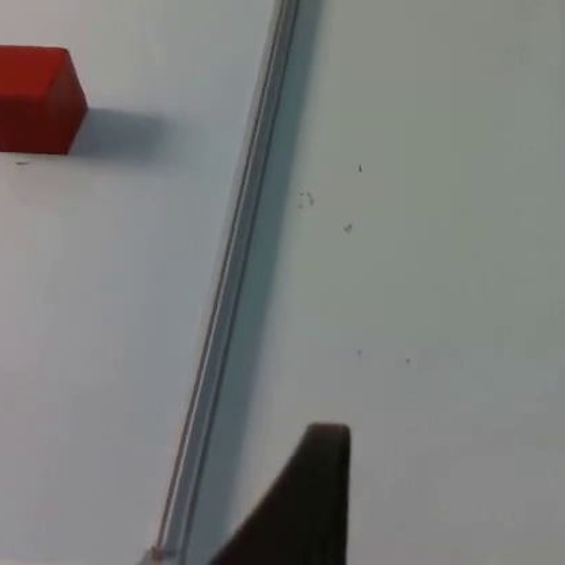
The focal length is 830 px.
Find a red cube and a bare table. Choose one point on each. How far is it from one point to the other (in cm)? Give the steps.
Red cube: at (25, 99), depth: about 51.1 cm
Bare table: at (561, 254), depth: about 50.1 cm
Gap across the image: about 34.0 cm
Depth gap = 51.1 - 50.1 = 1.0 cm
Distance = sqrt(gap across the image^2 + depth gap^2) = sqrt(34.0^2 + 1.0^2) = 34.0 cm
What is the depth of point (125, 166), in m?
0.54
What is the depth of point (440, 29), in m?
0.65
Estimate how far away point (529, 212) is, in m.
0.52
